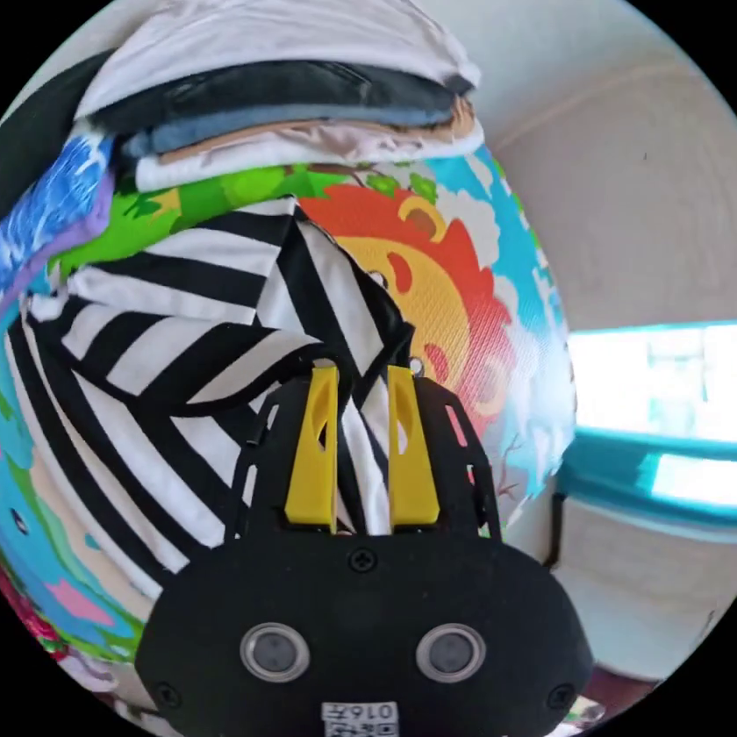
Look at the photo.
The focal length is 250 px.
Operator: If I'm looking through this camera, how far away is point 318,175?
Robot: 183 millimeters
Operator: If I'm looking through this camera, how far away is point 375,165?
Robot: 207 millimeters
Operator: If I'm looking through this camera, how far away is point 396,253?
Robot: 204 millimeters
Operator: If I'm looking through this camera, how far away is point 416,293?
Robot: 211 millimeters
